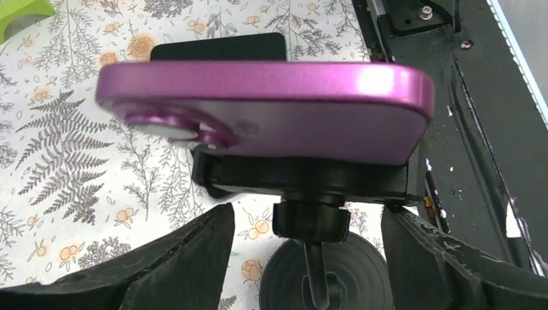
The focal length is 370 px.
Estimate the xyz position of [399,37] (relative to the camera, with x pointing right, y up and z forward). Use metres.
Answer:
(0.133, 0.124, 0.380)

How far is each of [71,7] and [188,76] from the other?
48.9 cm

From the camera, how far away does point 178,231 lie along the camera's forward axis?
0.113 meters

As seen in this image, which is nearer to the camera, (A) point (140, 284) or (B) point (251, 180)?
(A) point (140, 284)

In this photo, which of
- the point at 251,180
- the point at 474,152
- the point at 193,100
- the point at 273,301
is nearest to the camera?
the point at 193,100

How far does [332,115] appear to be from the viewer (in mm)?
70

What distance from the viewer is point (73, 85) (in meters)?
0.426

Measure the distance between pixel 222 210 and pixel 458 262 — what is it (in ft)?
0.283

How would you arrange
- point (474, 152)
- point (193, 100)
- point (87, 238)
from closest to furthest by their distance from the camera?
point (193, 100) < point (474, 152) < point (87, 238)

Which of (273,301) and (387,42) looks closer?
(273,301)

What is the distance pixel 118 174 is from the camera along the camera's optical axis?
14.83 inches

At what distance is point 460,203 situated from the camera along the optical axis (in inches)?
12.23

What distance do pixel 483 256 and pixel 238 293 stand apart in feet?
0.859

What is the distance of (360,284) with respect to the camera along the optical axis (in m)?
0.292

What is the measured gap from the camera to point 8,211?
0.381 meters

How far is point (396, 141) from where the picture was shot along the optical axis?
8.4cm

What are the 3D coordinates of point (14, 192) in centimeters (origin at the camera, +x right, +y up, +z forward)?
(-25.7, -3.8, 38.8)

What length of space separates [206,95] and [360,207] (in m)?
0.279

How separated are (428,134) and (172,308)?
0.308 metres

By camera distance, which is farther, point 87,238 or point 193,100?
point 87,238

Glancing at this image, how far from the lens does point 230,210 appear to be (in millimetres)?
156

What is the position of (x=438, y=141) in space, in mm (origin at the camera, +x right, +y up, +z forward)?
(156, 13, 334)

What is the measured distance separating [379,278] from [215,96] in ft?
0.889
